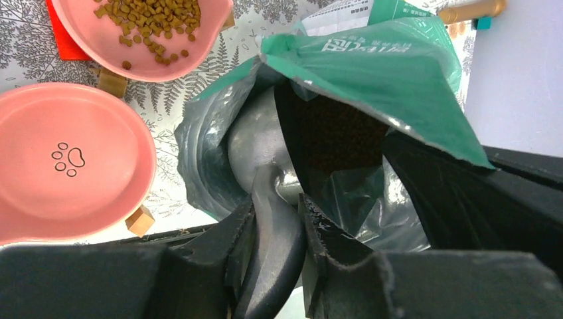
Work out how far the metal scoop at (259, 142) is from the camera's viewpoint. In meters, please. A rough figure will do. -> 0.15m
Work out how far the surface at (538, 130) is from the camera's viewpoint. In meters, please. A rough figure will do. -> 0.63m
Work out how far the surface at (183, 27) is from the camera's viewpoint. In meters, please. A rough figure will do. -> 0.28m
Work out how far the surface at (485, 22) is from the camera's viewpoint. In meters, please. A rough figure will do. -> 0.65m
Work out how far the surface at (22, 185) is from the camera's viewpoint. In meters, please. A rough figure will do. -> 0.23m
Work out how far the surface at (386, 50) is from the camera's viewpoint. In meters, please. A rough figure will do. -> 0.12m
